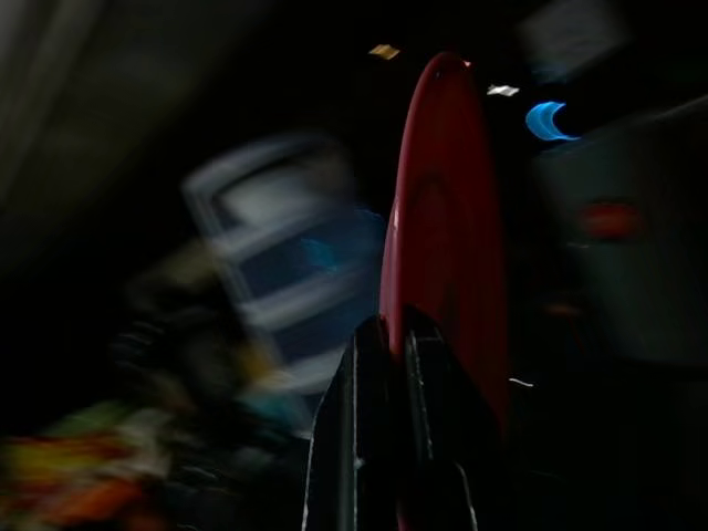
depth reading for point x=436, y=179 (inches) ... 6.8
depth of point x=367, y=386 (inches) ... 3.0
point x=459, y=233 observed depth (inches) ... 7.7
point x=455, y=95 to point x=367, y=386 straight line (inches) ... 5.8
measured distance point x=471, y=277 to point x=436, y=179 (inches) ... 2.2
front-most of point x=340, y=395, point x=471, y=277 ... point x=340, y=395
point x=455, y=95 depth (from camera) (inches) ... 7.3
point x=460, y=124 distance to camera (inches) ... 7.6
